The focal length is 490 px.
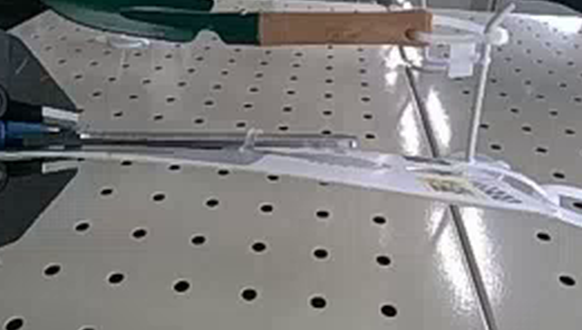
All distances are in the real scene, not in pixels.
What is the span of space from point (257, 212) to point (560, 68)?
34.5 cm

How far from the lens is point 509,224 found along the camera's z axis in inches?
9.94

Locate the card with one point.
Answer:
(348, 172)

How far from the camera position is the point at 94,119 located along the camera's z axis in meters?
0.323

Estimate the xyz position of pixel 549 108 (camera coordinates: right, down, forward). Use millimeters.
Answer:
(196, -44, 372)

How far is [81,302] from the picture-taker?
0.196m

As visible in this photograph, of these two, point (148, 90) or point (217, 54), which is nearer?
point (148, 90)

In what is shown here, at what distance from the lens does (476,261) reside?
0.229 m

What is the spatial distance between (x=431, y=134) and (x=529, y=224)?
0.313 ft

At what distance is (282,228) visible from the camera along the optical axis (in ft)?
0.791

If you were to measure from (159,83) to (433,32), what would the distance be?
0.729 feet

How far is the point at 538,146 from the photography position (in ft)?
1.060

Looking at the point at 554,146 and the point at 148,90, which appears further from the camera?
the point at 148,90

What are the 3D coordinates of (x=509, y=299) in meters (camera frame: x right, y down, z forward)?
(0.092, 0.056, 0.210)

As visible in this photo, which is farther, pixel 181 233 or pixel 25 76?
pixel 181 233

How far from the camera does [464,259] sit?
0.229 metres

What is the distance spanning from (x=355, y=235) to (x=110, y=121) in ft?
0.610

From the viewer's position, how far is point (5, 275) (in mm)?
205
